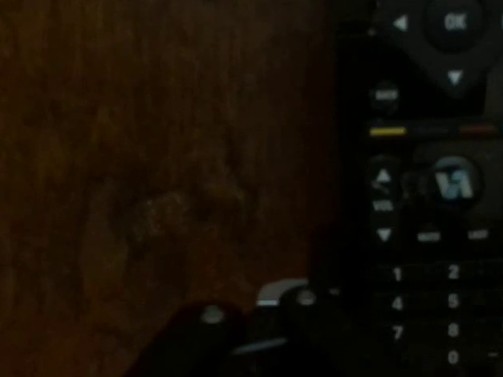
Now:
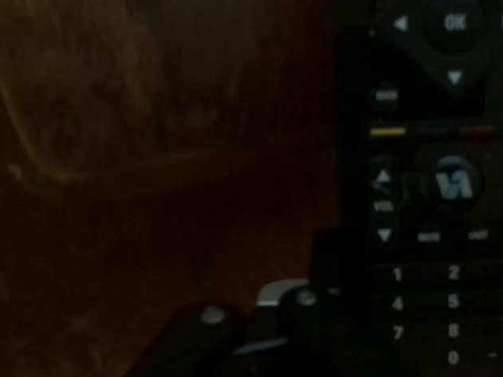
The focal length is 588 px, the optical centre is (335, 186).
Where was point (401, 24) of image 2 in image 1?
moved
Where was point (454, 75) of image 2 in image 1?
moved
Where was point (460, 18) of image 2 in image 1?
moved
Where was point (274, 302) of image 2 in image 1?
on the gripper
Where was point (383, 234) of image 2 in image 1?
moved
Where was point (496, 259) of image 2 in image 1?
moved
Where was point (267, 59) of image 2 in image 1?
out of view
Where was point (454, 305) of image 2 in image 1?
moved
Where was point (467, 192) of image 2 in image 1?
moved
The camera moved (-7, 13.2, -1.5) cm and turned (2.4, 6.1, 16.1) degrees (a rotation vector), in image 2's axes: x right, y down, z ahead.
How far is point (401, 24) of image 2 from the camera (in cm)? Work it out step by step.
Same point in image 1: it moved, so can't triangulate
Estimated depth ~ 13.5 cm
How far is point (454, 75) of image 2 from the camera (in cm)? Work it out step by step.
Same point in image 1: it moved, so can't triangulate
Estimated depth ~ 13.7 cm
